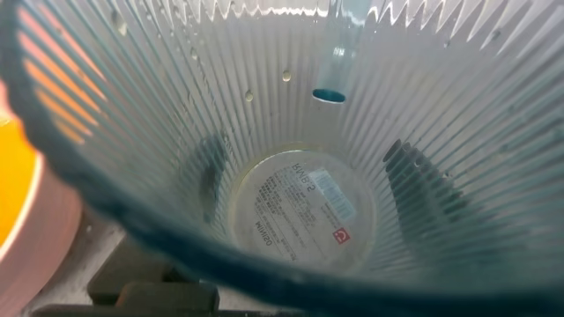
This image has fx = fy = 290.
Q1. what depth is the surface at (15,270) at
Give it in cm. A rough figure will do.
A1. Close to 11 cm.

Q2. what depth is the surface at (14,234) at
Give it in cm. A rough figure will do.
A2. Close to 10 cm.

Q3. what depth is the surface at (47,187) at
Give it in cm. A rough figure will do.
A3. Close to 12 cm.

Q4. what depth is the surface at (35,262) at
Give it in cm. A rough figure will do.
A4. Close to 12 cm.

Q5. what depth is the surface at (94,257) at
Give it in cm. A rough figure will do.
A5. Close to 17 cm.

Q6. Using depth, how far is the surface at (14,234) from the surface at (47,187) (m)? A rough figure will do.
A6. 0.02 m

